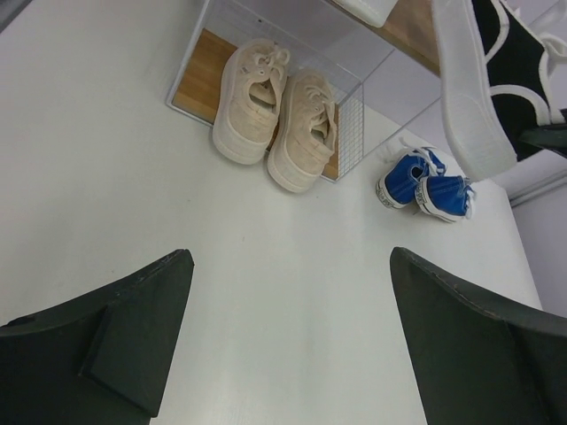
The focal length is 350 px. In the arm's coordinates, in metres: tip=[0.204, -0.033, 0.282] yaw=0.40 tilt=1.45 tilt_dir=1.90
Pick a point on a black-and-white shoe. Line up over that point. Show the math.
Black-and-white shoe: pixel (497, 65)
Spot straight below the gripper: (154, 354)
Error right in the picture: about 0.160 m
Error up in the picture: about 0.182 m
Picture right, in the arm's axes = (cos(yaw), sin(yaw)) = (cos(0.40), sin(0.40)) = (0.921, 0.389)
Picture up, in the arm's axes = (-sin(yaw), cos(yaw)) = (-0.389, 0.921)
Move = error right * picture right + error up * picture up = 0.160 * (0.921, 0.389) + 0.182 * (-0.389, 0.921) = (0.077, 0.230) m
New position = tip + move = (0.204, -0.033) + (0.077, 0.230) = (0.281, 0.197) m
Length of the move = sqrt(0.077^2 + 0.230^2) = 0.243 m
Already lined up (within 0.02 m)? 0.243 >= 0.02, so no
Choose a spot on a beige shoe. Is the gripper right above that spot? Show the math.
Beige shoe: pixel (254, 74)
Spot straight below the gripper: (154, 354)
Error right in the picture: about 0.042 m
Error up in the picture: about 0.354 m
Picture right, in the arm's axes = (cos(yaw), sin(yaw)) = (cos(0.40), sin(0.40)) = (0.921, 0.389)
Picture up, in the arm's axes = (-sin(yaw), cos(yaw)) = (-0.389, 0.921)
Move = error right * picture right + error up * picture up = 0.042 * (0.921, 0.389) + 0.354 * (-0.389, 0.921) = (-0.099, 0.342) m
New position = tip + move = (0.204, -0.033) + (-0.099, 0.342) = (0.105, 0.309) m
Length of the move = sqrt((-0.099)^2 + 0.342^2) = 0.356 m
Lined up (within 0.02 m)? 0.356 >= 0.02, so no
